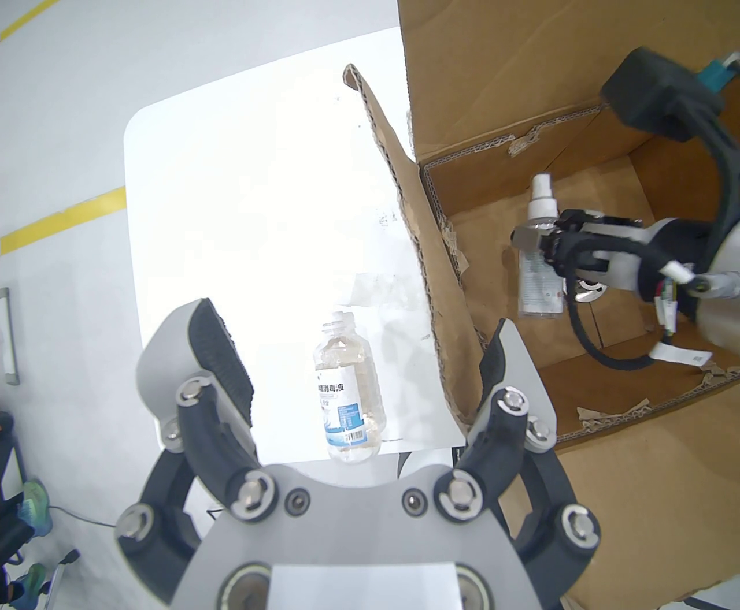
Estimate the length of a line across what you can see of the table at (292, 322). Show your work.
Actual span ≈ 58.8 cm
Endpoints: (251, 69), (315, 459)
Span in the image = √((315 − 251)² + (459 − 69)²) = 395 px
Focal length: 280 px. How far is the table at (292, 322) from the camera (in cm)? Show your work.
Depth = focal length × actual span / span in the image = 280 × 58.8 / 395 = 41.7 cm
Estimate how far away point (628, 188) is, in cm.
32.9
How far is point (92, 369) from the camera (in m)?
1.131
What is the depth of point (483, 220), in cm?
35.6
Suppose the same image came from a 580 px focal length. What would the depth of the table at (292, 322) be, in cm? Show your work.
Depth = focal length × actual span / span in the image = 580 × 58.8 / 395 = 86.3 cm
